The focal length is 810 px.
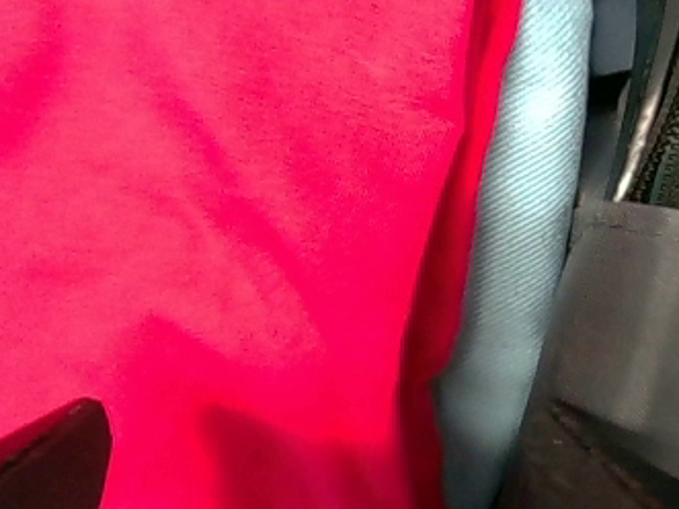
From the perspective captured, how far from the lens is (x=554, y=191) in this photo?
0.566 ft

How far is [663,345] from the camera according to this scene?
14.3 centimetres

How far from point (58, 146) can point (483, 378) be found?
0.11m

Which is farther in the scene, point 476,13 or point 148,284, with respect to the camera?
point 148,284

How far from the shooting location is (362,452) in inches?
6.35

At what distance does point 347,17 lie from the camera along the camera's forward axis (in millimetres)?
160

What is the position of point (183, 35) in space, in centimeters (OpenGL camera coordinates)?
(-3.2, 4.4, -16.9)

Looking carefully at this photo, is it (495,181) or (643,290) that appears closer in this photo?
(643,290)

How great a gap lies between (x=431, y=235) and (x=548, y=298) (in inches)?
1.63

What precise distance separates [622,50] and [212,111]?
0.278 ft

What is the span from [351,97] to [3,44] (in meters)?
0.09

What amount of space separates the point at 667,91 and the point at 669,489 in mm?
80

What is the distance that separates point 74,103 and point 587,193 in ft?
0.39

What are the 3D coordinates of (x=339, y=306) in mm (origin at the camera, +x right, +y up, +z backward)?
(0, -10, -158)

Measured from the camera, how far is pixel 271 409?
0.17 metres

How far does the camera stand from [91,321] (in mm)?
191

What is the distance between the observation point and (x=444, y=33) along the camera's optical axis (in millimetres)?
154

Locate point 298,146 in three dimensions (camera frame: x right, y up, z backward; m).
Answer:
(-0.008, 0.021, -0.160)

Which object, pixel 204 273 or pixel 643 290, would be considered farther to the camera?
pixel 204 273

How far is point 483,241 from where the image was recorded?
0.18 meters

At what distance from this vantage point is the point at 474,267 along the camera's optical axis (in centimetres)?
18.3
